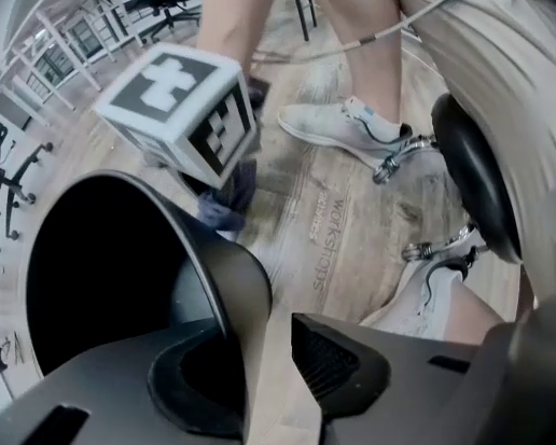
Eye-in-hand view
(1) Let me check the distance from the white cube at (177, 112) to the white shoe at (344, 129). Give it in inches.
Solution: 13.5 in
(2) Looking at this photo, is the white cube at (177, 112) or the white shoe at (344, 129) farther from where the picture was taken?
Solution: the white shoe
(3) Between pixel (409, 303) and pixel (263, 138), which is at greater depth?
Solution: pixel (263, 138)
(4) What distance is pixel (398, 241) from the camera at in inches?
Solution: 12.5 in
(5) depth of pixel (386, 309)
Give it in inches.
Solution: 10.2 in
